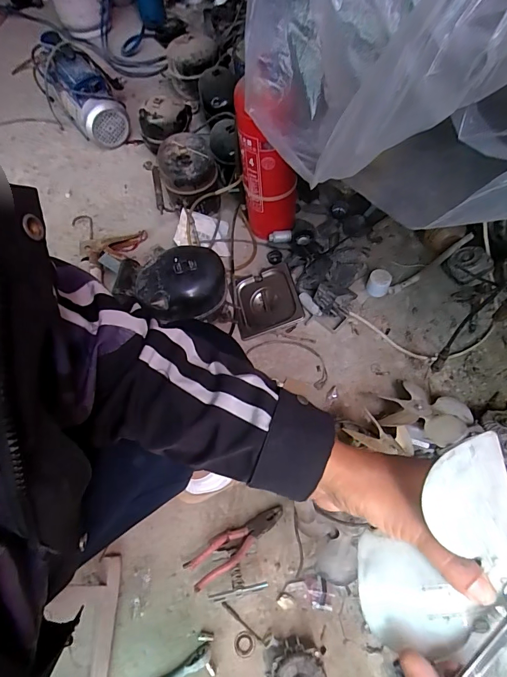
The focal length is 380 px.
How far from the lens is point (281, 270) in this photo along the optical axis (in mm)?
914

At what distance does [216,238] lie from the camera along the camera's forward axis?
1009 mm

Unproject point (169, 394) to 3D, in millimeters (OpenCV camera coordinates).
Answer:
(-65, 43, 292)

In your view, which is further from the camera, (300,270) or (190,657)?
(300,270)

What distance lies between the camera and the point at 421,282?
910 millimetres

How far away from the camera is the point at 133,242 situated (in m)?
1.015

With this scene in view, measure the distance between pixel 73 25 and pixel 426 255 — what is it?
4.825 feet

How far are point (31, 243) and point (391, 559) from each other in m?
0.282

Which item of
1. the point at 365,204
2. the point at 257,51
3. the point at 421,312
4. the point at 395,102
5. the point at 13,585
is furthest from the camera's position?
the point at 365,204

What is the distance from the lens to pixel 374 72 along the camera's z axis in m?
0.419

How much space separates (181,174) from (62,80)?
51.2 cm

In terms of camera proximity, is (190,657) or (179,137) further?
(179,137)

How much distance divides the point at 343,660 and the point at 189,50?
1517 mm

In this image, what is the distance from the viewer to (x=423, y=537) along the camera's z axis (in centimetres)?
24.6

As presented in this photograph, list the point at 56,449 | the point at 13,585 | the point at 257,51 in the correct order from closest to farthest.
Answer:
the point at 56,449
the point at 13,585
the point at 257,51

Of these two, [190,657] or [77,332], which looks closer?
[77,332]

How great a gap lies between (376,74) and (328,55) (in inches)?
5.87

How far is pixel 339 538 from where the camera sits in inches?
24.85

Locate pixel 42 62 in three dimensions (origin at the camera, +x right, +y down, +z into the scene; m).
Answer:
(-0.609, -0.797, 1.101)

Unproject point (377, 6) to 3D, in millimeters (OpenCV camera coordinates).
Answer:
(135, -361, 415)

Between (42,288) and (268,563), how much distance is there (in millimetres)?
675

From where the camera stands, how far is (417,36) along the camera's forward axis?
0.345 meters

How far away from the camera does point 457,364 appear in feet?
2.673
